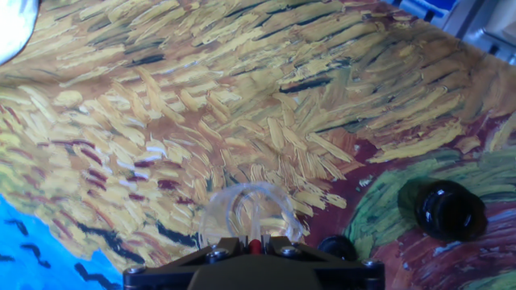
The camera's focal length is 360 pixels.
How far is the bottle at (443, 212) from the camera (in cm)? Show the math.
Actual span ~ 5.8 cm
Edge pixels: (416, 221), (482, 201)
Span in the image = sqrt((482 - 416)**2 + (221 - 201)**2) = 69 px
Distance = focal length * actual span / span in the image = 360 * 5.8 / 69 = 30.3 cm
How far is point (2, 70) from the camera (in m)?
0.471
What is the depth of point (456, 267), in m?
0.398
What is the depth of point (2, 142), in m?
0.468
